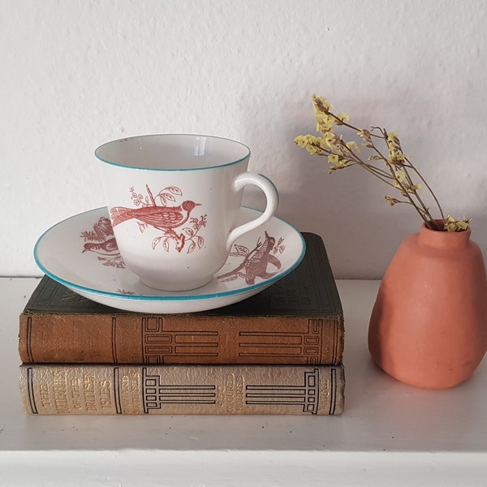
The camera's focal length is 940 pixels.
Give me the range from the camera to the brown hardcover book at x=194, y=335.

47.2 cm.

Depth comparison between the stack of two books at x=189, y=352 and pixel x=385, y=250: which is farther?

Pixel x=385, y=250.

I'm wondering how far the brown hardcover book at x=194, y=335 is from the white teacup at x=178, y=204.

6.7 cm.

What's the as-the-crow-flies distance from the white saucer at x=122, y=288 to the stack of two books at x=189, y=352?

5.2 cm.

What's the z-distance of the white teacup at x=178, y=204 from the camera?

46.5 cm.

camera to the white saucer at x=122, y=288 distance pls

49.4 cm.

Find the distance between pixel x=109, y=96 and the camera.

58.1 cm.

